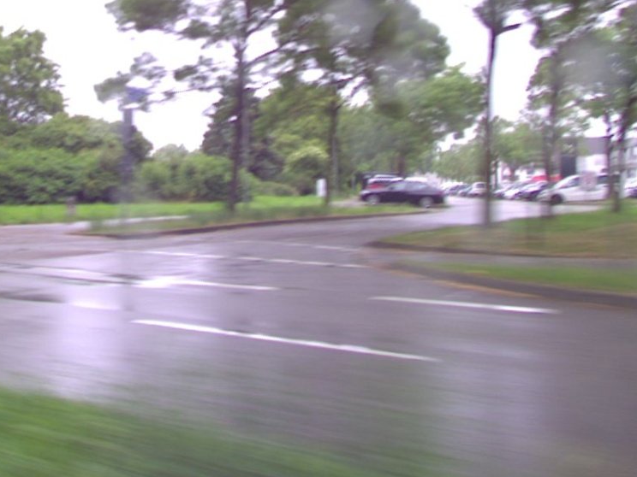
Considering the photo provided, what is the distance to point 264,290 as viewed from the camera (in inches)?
442

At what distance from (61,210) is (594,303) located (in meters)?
27.9

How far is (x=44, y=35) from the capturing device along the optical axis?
54938 millimetres

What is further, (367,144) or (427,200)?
(367,144)

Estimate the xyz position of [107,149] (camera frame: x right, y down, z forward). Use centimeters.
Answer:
(-1017, -415, 4029)

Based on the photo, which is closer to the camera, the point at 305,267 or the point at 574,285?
the point at 574,285

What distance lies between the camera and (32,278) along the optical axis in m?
12.0

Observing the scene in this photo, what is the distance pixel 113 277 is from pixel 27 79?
43.6m

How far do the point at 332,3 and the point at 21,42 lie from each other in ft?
115

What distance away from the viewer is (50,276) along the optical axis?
1239 cm

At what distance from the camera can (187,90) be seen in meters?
28.3

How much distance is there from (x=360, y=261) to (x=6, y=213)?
65.1ft

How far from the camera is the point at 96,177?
39.2 metres

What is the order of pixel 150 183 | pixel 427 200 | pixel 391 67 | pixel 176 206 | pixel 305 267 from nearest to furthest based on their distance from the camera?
pixel 305 267 < pixel 391 67 < pixel 176 206 < pixel 150 183 < pixel 427 200

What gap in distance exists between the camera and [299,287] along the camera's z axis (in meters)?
11.4

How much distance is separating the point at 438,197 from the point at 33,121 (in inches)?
1029

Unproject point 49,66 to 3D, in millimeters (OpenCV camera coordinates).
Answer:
(-17640, -10978, 53728)

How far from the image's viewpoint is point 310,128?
71.5 meters

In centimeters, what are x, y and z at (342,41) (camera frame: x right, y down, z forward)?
(80, -654, 2951)

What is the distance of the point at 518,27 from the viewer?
61.3 ft

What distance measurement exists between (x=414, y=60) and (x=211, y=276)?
69.5ft

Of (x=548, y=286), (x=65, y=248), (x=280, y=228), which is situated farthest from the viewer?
(x=280, y=228)

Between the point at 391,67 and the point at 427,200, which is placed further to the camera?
the point at 427,200
